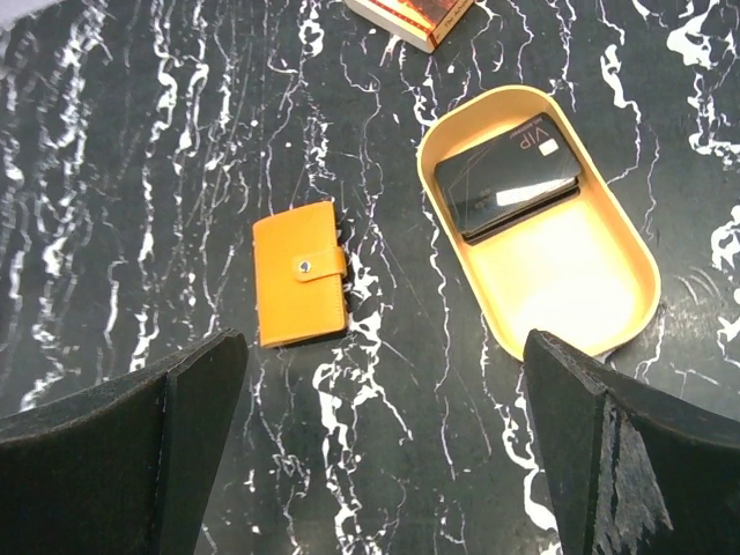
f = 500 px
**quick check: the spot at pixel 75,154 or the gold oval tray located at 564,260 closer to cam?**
gold oval tray located at 564,260

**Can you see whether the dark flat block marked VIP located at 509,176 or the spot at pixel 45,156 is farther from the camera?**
spot at pixel 45,156

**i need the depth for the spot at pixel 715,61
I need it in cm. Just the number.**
32.6

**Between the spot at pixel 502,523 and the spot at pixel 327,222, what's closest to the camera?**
spot at pixel 502,523

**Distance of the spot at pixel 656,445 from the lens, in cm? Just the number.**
6.9

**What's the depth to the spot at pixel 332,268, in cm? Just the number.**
38.1

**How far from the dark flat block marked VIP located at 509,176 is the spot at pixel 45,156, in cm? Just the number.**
52.8

